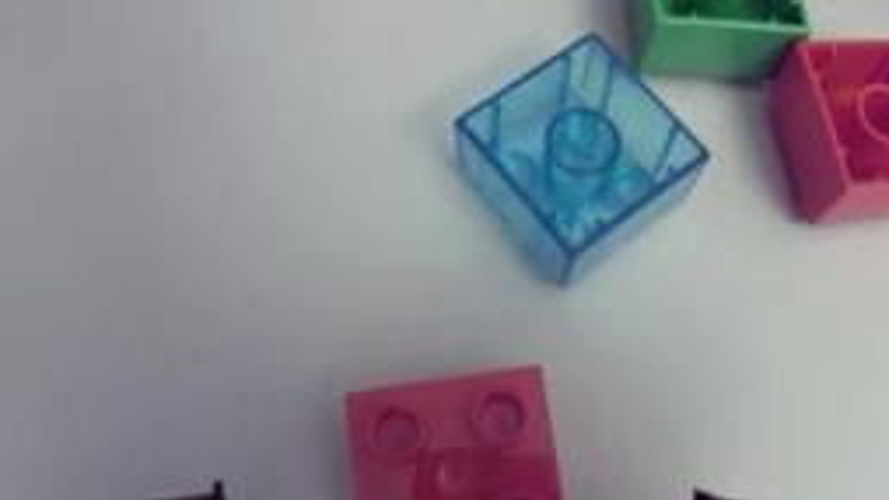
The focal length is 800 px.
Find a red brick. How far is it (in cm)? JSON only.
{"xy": [460, 477], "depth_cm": 12.0}
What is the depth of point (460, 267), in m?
0.149
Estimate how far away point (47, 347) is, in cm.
14.7
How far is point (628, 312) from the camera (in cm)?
14.5
